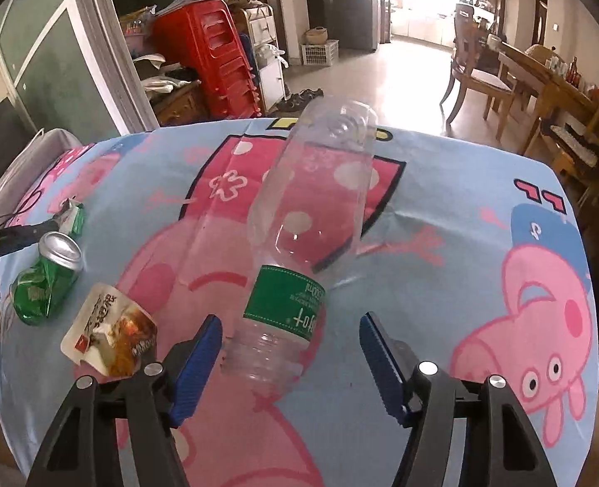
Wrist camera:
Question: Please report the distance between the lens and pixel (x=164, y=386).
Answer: about 6.4 cm

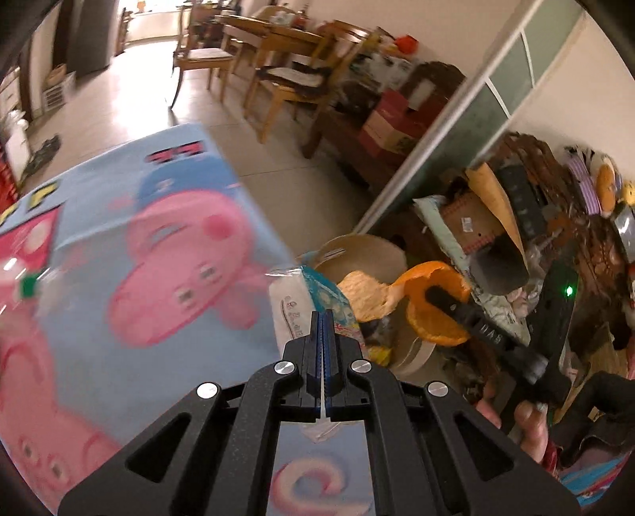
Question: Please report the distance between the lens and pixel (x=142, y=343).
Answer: about 15.0 cm

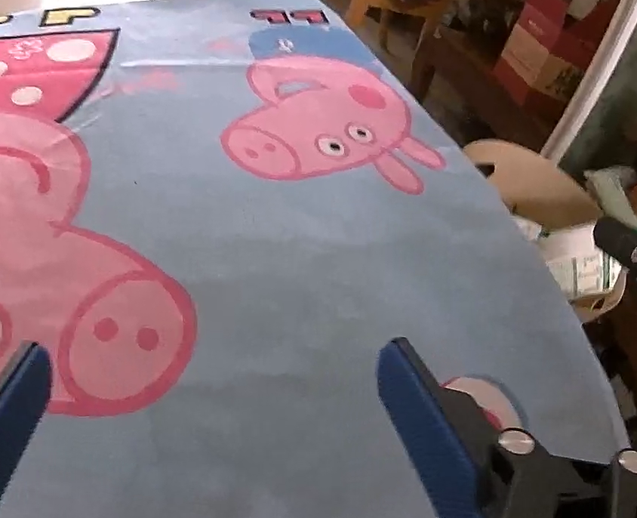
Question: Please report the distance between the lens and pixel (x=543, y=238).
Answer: about 40.8 cm

